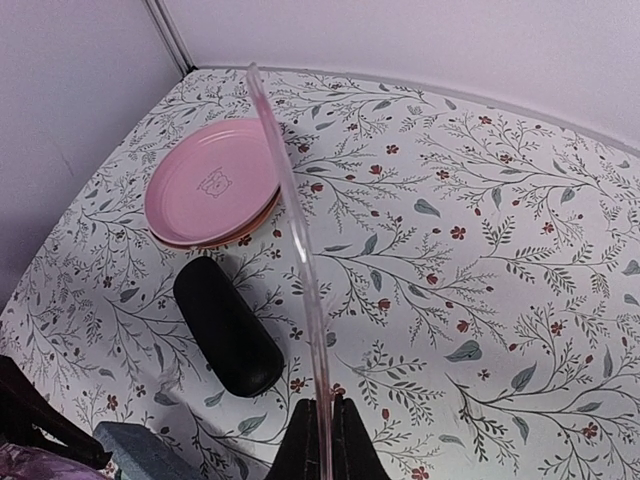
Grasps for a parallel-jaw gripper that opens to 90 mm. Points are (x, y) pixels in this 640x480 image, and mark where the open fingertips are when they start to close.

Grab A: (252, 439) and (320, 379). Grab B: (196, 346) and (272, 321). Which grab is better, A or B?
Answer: B

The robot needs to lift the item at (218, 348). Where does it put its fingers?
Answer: [[196, 350], [260, 301]]

